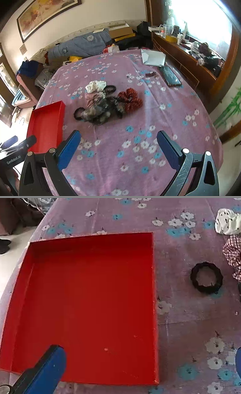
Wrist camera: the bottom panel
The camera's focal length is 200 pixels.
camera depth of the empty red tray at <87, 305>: 12.1 inches
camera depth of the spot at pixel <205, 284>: 11.6 inches
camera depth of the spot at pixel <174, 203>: 15.7 inches
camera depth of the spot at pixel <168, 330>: 10.7 inches
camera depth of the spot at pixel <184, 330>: 10.5 inches
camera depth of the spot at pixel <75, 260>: 13.8 inches
